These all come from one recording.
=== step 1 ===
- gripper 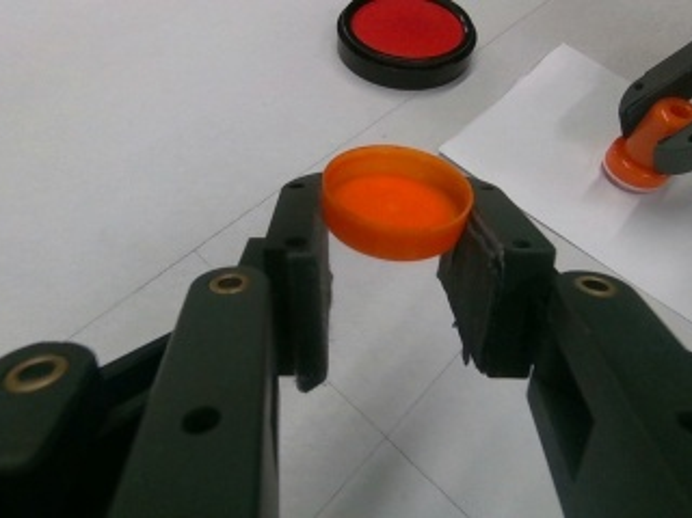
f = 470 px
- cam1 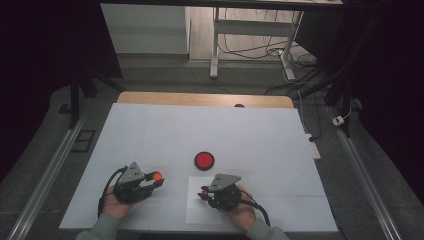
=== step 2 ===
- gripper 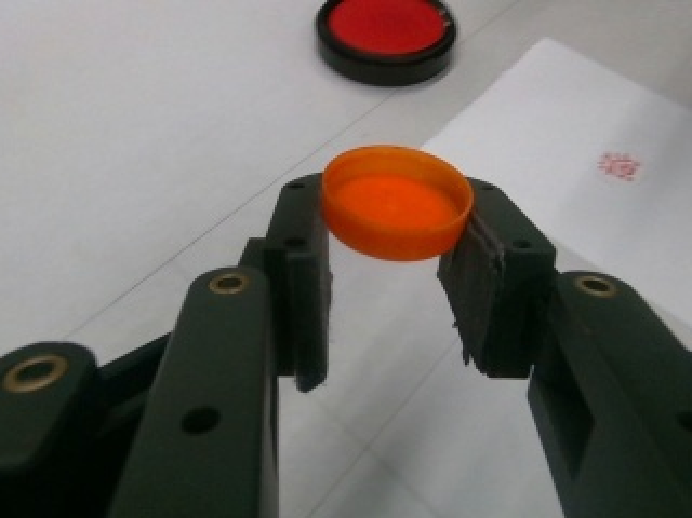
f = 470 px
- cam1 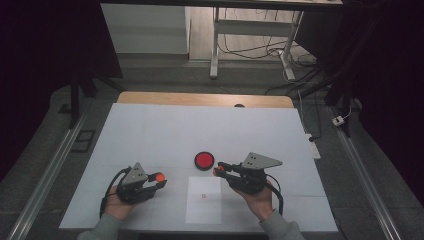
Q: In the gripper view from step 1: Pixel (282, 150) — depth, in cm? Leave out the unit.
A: 19.6
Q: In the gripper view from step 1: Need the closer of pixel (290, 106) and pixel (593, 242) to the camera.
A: pixel (593, 242)
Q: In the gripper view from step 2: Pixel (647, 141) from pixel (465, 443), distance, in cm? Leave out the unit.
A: 15.7
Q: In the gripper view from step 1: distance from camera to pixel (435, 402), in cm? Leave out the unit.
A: 14.0
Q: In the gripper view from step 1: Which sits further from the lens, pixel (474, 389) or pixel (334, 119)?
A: pixel (334, 119)
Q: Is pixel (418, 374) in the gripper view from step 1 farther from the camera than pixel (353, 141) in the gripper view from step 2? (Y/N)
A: N.
